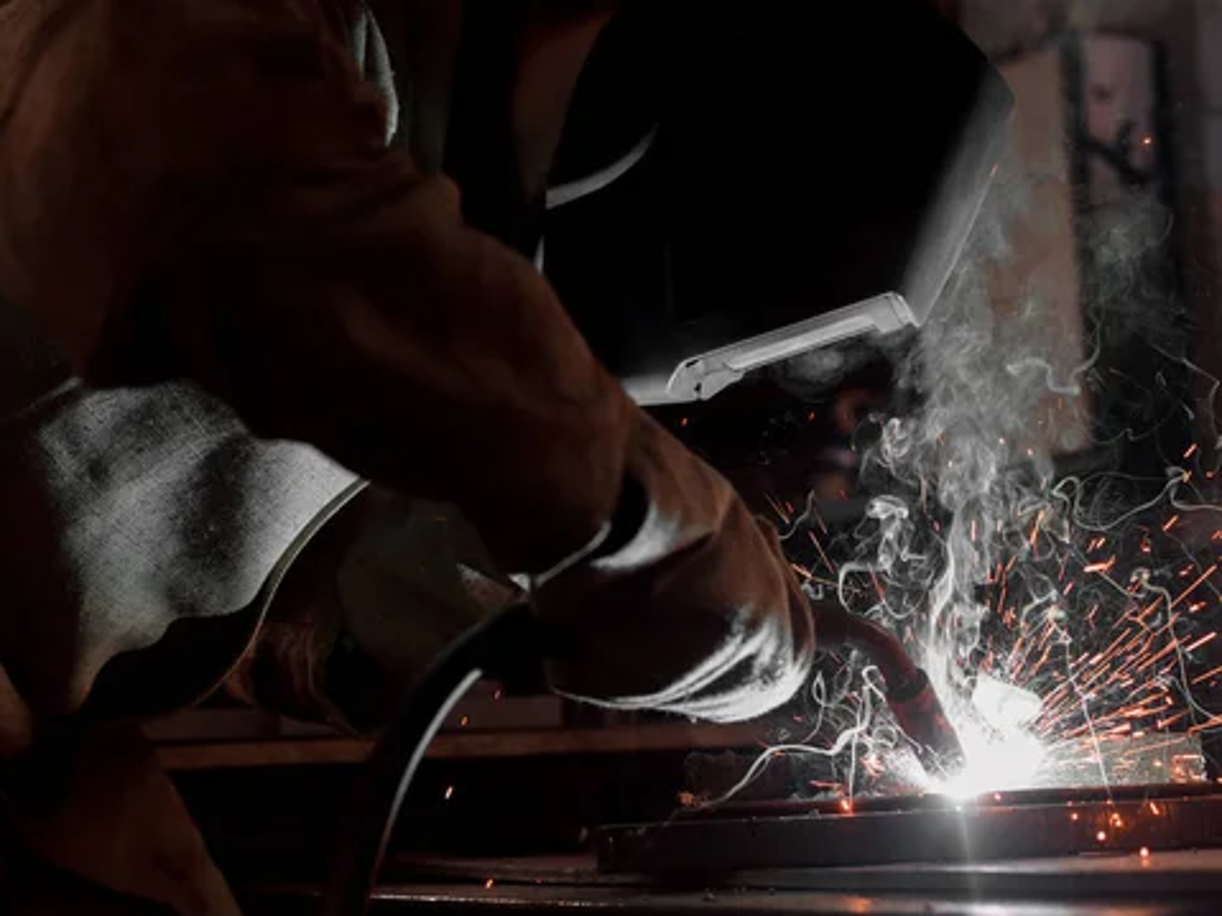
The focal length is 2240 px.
The protective glove seen at (679, 598) or the torch nozzle seen at (896, 685): which one is farther away from the camera? torch nozzle
Confirm or deny: the protective glove seen at (679, 598) is wider than 0.073 m. (Y/N) Y
What's the actual width across the torch nozzle seen at (896, 685)? Answer in m. Digits only. 0.03
